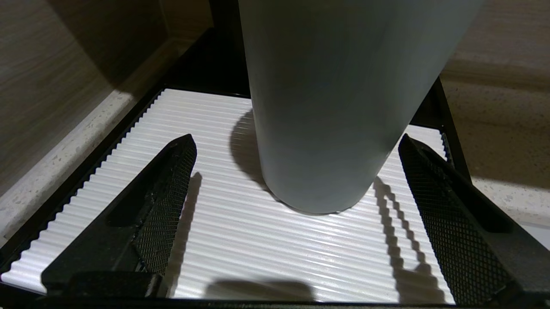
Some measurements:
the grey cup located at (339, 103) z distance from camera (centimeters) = 8.3
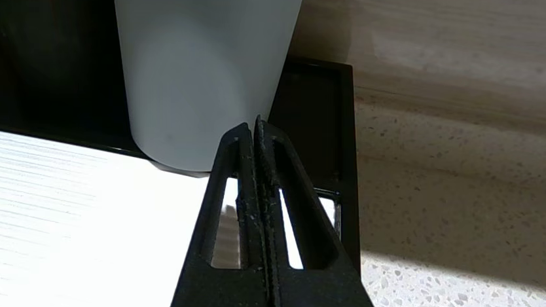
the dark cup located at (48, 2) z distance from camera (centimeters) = 15.4
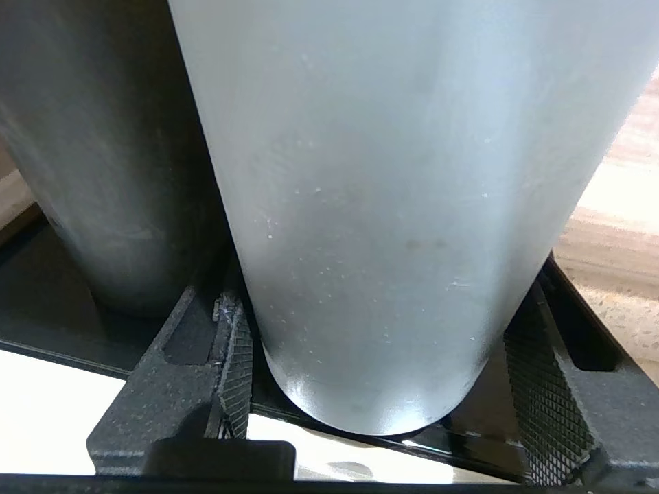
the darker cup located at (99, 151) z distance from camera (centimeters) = 10.1
